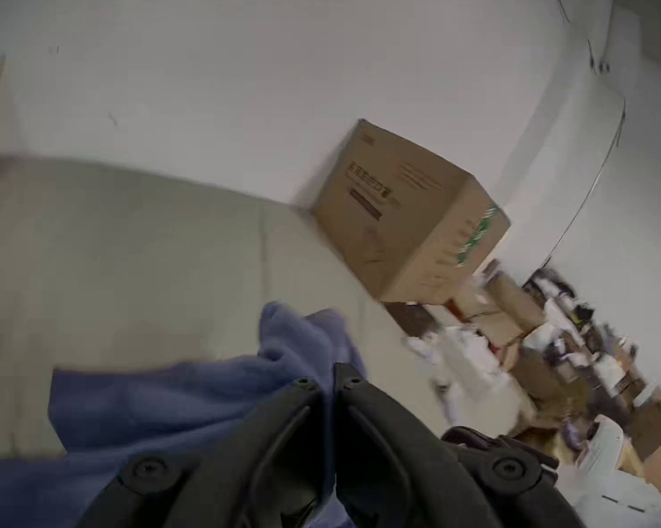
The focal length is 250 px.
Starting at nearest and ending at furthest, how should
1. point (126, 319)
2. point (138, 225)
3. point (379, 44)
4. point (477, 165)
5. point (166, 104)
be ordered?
point (126, 319) < point (138, 225) < point (166, 104) < point (379, 44) < point (477, 165)

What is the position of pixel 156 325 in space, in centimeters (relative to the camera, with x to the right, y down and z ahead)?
(-30.4, 10.9, 37.0)

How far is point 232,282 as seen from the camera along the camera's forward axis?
56.7cm

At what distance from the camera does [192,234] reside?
2.076 ft

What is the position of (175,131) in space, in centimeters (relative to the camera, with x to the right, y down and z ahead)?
(-53.1, -45.3, 69.2)

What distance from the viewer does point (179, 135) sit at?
70.8cm

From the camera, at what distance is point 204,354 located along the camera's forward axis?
38.3 centimetres

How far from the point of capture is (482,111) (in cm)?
114.2

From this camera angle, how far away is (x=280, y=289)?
0.636m

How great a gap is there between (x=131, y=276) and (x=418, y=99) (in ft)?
4.290

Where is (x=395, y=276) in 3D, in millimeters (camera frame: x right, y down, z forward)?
(202, 40, 775)

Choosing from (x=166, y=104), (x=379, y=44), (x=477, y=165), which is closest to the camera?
(x=166, y=104)

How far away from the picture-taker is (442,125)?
1146 mm

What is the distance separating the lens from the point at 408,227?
29.48 inches

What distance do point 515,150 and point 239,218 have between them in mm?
1802

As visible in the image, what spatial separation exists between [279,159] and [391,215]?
509mm

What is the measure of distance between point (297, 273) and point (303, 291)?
7.4 centimetres

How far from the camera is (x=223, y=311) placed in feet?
1.585

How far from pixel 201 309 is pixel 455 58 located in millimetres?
1504

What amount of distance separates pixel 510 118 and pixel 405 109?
0.872m

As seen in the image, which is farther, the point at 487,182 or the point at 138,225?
the point at 487,182

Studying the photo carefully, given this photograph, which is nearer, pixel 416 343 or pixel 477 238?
pixel 416 343

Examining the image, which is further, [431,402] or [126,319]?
[431,402]
